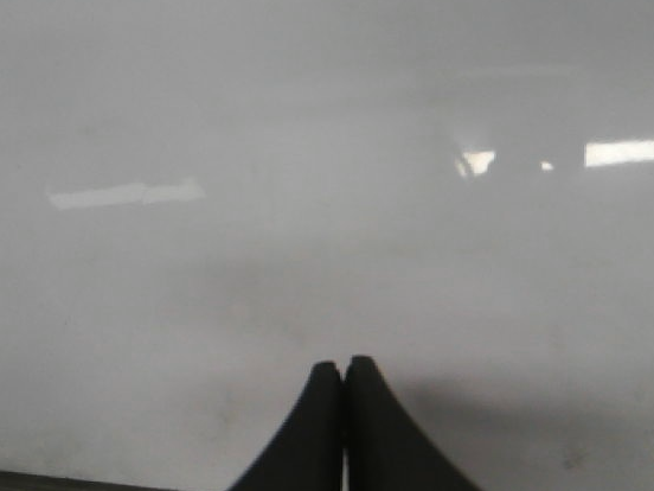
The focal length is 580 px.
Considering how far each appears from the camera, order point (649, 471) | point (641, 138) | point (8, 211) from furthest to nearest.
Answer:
point (8, 211) → point (649, 471) → point (641, 138)

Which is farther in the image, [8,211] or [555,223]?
[8,211]

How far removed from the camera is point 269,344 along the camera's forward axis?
19.2cm

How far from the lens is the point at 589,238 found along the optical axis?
0.15 m

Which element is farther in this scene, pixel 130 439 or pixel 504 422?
pixel 130 439

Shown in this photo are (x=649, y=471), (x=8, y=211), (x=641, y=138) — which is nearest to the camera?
(x=641, y=138)

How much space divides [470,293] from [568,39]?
71 millimetres

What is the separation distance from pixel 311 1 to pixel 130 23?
0.06 m

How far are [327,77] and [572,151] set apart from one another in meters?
0.07

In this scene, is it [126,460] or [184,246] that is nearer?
[184,246]

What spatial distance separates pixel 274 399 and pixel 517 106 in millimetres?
121

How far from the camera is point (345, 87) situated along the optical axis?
0.16 meters

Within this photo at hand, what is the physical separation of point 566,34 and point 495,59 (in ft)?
0.06

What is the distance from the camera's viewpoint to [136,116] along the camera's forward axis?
7.32 inches

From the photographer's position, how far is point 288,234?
0.18 metres

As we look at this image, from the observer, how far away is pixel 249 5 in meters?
0.17

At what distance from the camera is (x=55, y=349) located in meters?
0.22

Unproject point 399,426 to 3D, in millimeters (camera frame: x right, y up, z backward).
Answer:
(11, -27, -88)

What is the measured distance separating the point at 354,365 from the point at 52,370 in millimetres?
158

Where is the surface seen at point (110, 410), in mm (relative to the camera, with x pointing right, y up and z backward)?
(-81, -62, -222)

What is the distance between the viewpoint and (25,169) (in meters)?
0.20

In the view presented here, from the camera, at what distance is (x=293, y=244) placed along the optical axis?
18.0 cm

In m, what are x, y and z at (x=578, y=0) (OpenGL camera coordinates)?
(0.061, 0.060, -0.141)
